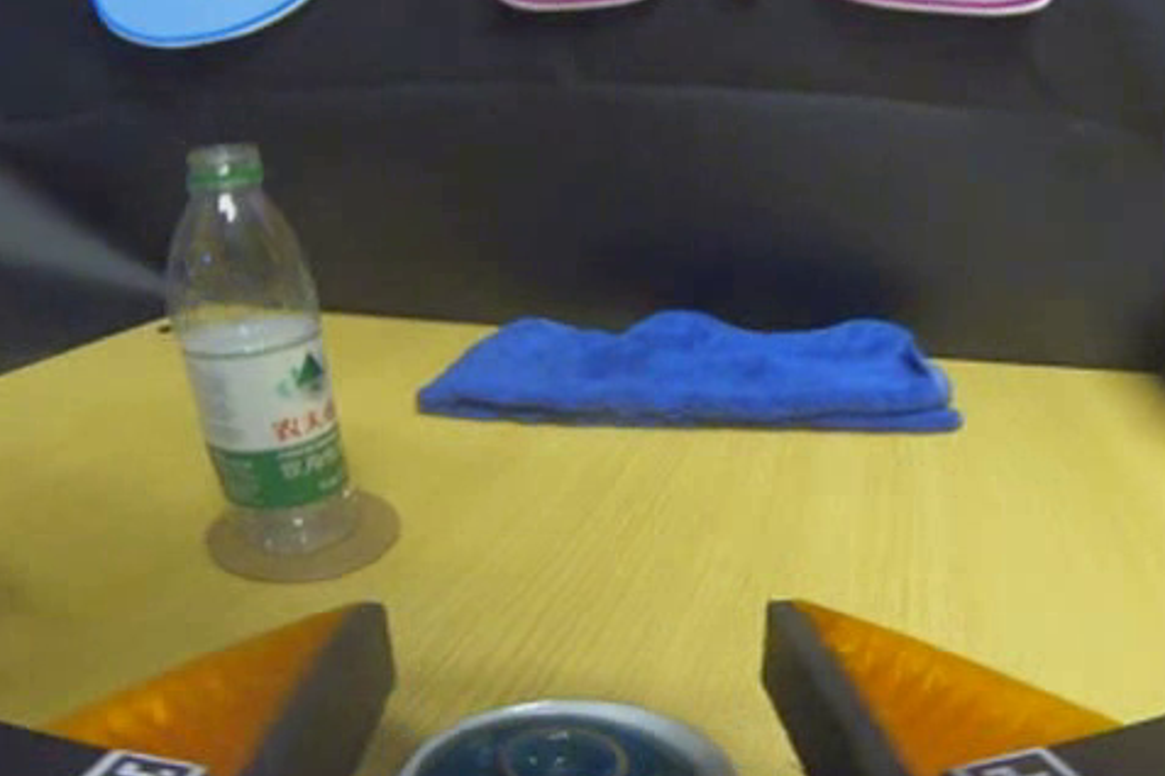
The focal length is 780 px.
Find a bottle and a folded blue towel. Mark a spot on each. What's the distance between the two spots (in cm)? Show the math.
Bottle: at (260, 381), depth ≈ 30.9 cm
Folded blue towel: at (694, 372), depth ≈ 51.4 cm
Gap across the image ≈ 21.0 cm
Depth gap = 51.4 - 30.9 = 20.5 cm
Straight-line distance = √(gap across the image² + depth gap²) = √(21.0² + 20.5²) = 29.3 cm
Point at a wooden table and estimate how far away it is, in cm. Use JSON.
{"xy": [1114, 589], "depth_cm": 28.0}
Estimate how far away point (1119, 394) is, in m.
0.487
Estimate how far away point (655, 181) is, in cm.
55.7
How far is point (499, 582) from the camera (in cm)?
32.7
